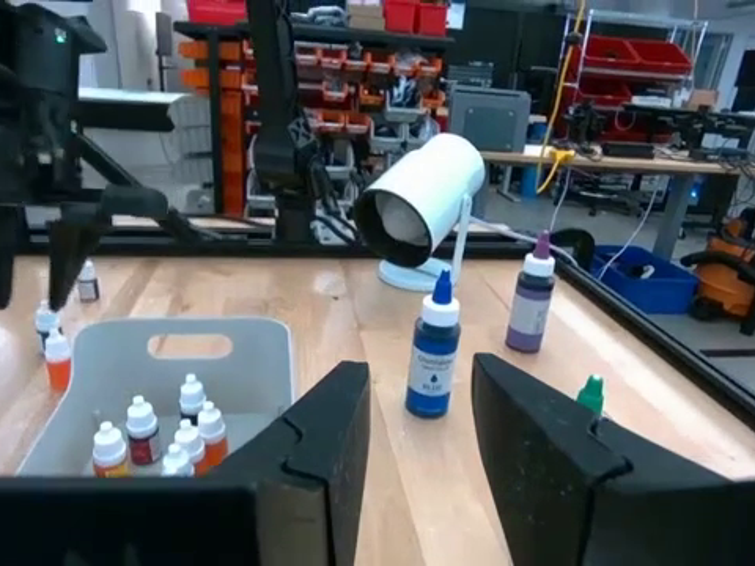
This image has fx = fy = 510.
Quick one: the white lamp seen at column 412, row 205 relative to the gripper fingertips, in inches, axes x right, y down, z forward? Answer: [1.2, -3.9, 16.0]
